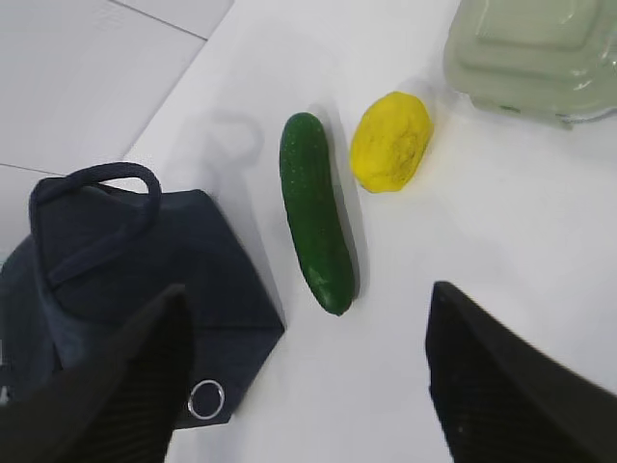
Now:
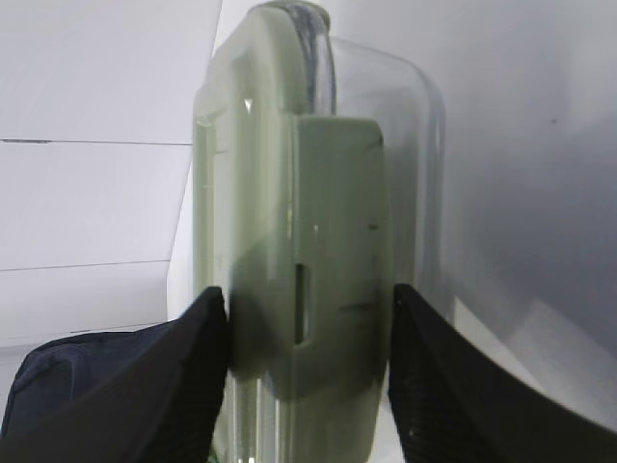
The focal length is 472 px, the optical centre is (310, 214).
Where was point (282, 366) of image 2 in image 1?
out of view
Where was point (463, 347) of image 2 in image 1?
on the gripper
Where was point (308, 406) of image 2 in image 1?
out of view
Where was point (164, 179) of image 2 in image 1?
[161, 74]
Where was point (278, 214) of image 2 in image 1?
out of view
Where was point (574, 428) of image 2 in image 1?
on the gripper
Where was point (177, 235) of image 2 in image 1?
[141, 146]
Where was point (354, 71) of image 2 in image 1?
out of view
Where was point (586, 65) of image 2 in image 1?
out of view
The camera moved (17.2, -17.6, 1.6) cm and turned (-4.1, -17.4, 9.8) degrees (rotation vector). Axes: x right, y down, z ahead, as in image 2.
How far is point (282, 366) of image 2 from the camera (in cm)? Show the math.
Match in image 1: out of view, so can't triangulate
Depth ~ 9.8 cm
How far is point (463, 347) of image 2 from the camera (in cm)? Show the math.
Match in image 1: it moves with the camera, so can't triangulate
Depth ~ 8.6 cm
